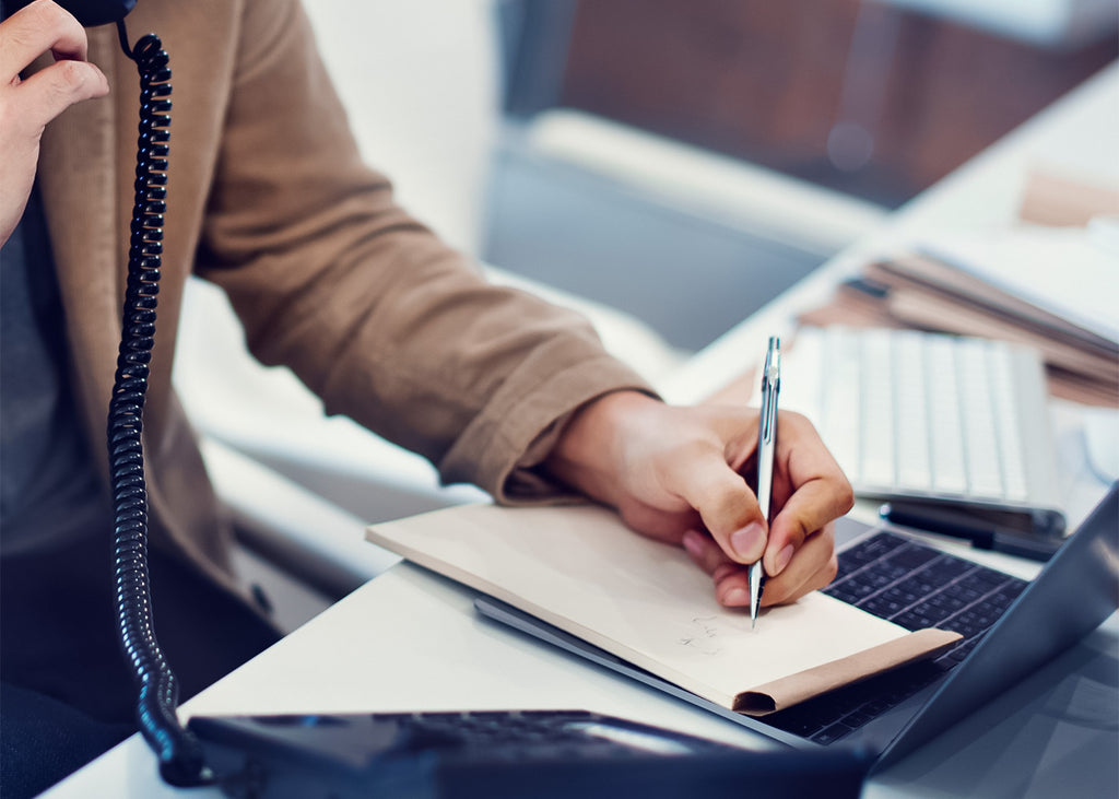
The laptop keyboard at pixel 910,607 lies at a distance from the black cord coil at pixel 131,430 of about 372 mm.
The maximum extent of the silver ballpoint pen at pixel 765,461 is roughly 133 mm.
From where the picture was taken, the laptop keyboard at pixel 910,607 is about 809 mm away.
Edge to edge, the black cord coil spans 15 mm.
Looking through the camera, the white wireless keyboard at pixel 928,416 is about 980 mm away.
